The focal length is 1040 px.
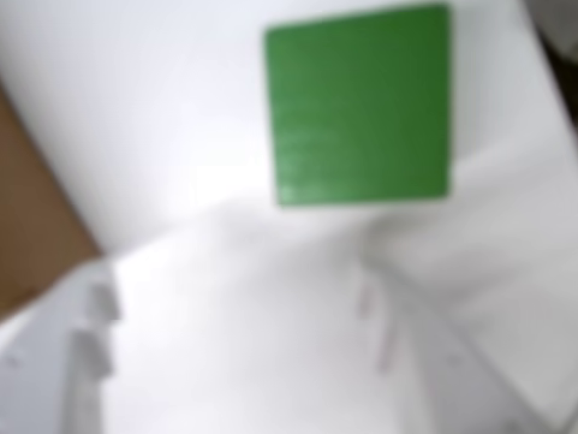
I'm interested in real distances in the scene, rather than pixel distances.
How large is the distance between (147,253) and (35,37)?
0.07 meters

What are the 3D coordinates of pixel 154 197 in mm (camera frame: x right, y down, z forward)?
(-39, -6, 300)

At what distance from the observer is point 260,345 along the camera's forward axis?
0.31 metres

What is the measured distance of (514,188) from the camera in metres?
0.27

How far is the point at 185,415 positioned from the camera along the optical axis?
32.0 cm

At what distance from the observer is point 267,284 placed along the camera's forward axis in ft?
0.98

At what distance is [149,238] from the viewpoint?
303mm

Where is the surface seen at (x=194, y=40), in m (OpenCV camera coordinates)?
(-0.026, -0.048, 0.281)

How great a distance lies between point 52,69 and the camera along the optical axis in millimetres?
297

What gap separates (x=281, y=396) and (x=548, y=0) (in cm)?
81.6

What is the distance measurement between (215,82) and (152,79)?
1.9 cm

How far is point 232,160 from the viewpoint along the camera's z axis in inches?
11.39

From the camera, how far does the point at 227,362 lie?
31.0 centimetres

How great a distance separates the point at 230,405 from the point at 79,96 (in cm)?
10.3

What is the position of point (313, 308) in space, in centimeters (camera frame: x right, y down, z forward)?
(0.7, 2.6, 29.8)

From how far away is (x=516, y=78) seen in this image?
262 mm

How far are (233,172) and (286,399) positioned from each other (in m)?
0.07
